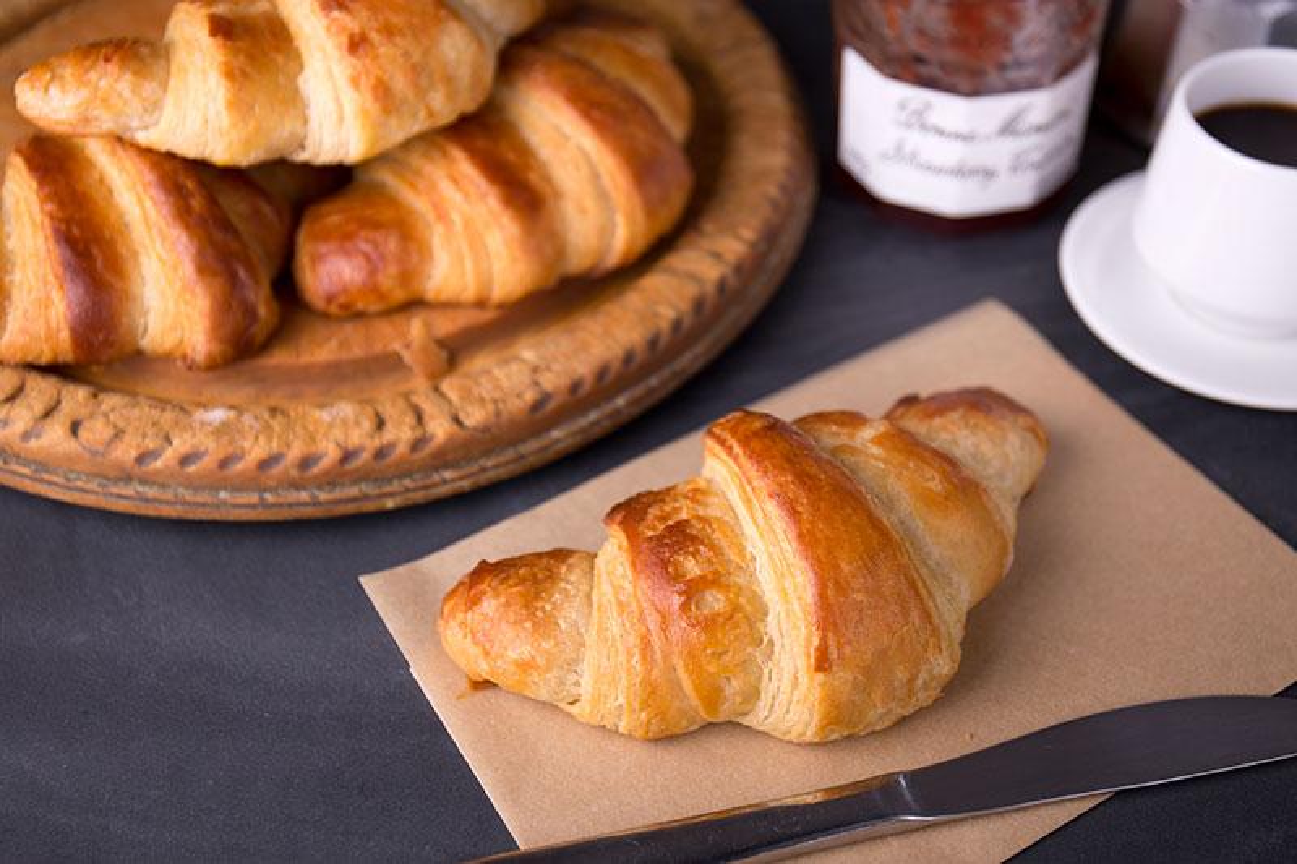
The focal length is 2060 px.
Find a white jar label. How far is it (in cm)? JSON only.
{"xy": [958, 141], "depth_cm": 58.7}
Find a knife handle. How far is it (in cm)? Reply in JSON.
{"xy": [754, 829], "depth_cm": 45.2}
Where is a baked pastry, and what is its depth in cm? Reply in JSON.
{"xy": [770, 579], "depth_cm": 46.1}
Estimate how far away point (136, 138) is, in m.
0.523
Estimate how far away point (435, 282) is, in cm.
55.2
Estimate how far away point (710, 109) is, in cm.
64.0
